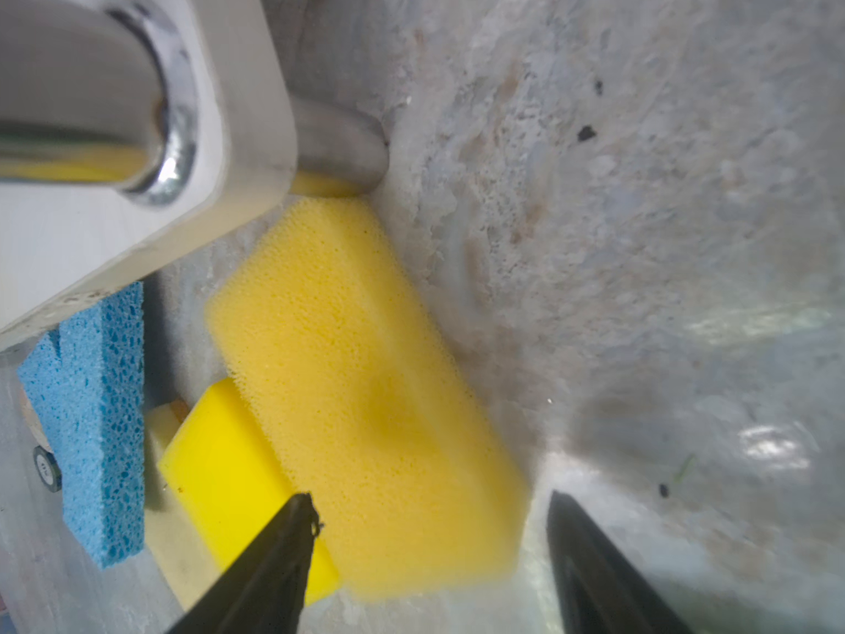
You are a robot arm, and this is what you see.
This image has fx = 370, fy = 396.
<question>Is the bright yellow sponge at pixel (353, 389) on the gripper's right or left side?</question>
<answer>left</answer>
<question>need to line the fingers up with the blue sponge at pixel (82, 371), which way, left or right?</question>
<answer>left</answer>
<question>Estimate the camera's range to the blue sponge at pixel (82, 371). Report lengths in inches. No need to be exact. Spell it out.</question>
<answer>seven inches</answer>
